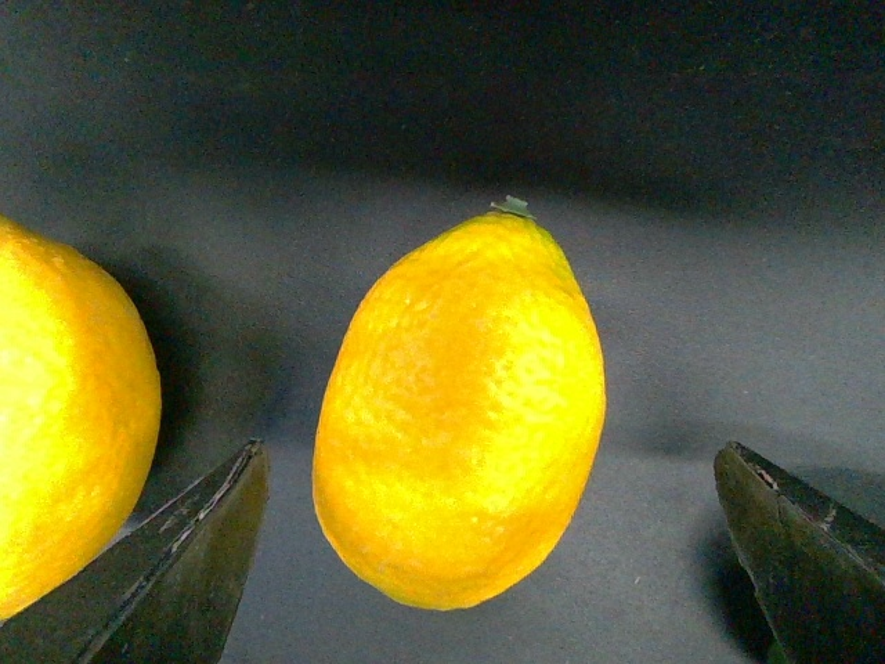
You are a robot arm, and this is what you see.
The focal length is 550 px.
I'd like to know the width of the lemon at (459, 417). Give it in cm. 5.4 centimeters
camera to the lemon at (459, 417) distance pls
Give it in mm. 93 millimeters
